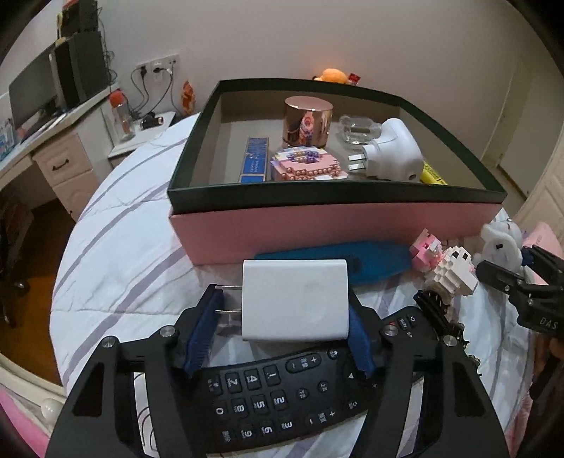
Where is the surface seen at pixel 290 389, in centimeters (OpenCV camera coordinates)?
(0.6, 7.0, 7.8)

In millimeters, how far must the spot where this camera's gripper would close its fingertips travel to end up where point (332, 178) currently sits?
86

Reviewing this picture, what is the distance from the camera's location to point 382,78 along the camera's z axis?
1084 mm

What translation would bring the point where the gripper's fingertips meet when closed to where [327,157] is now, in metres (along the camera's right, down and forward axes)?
(0.040, -0.092, 0.028)

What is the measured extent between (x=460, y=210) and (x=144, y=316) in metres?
0.227

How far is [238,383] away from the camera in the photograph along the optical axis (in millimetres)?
78

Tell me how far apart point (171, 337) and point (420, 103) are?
201.4 cm

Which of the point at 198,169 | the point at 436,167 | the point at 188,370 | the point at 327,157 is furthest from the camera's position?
the point at 436,167

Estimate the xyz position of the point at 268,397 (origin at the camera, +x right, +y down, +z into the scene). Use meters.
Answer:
(-0.003, 0.072, 0.074)

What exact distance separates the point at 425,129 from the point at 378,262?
0.237m

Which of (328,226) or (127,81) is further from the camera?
(127,81)

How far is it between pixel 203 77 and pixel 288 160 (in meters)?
1.164

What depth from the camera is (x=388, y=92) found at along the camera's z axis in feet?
3.846

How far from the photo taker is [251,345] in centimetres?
10.1

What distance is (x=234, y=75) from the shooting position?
3.130 feet

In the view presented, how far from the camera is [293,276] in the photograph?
0.096 m

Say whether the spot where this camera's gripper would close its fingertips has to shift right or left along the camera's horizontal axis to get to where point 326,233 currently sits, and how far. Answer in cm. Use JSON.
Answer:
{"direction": "right", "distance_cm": 2.8}

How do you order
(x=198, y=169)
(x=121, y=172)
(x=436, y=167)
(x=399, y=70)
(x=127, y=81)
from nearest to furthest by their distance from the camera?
1. (x=198, y=169)
2. (x=121, y=172)
3. (x=436, y=167)
4. (x=127, y=81)
5. (x=399, y=70)

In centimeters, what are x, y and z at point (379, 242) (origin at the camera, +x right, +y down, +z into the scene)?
(6.7, 0.7, 13.1)

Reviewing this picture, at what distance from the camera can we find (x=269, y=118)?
0.862 ft

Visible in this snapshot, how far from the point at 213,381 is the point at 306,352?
4.5cm

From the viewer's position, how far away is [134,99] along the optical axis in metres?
0.854

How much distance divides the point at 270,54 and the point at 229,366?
130.9 centimetres

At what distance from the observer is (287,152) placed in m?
0.165

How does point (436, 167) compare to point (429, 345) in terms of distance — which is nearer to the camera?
point (429, 345)

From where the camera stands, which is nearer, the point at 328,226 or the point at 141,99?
the point at 328,226

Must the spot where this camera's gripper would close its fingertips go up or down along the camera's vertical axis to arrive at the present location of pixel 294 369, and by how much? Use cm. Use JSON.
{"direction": "down", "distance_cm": 2.7}
